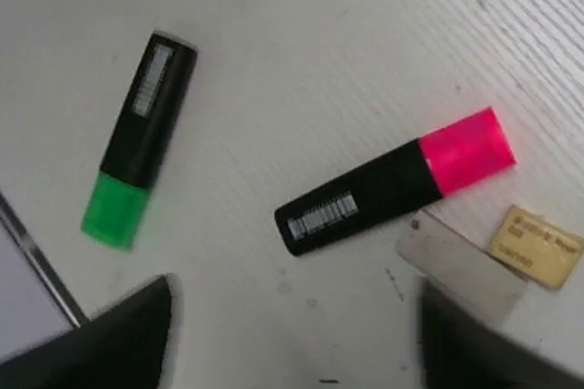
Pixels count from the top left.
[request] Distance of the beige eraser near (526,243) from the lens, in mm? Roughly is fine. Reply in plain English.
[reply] The z-distance from the camera to the beige eraser near (526,243) is 238 millimeters.
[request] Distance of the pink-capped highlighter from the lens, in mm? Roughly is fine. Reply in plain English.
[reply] The z-distance from the camera to the pink-capped highlighter is 240 millimeters.
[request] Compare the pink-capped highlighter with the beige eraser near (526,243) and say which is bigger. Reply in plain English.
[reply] Between the pink-capped highlighter and the beige eraser near (526,243), the physically larger object is the pink-capped highlighter.
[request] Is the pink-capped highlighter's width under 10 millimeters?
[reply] No
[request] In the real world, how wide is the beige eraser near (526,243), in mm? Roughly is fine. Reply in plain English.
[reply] The estimated width of the beige eraser near (526,243) is 22 millimeters.
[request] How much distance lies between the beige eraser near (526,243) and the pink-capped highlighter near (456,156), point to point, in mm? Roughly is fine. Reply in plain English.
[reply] The vector from the beige eraser near (526,243) to the pink-capped highlighter near (456,156) has a length of 45 millimeters.
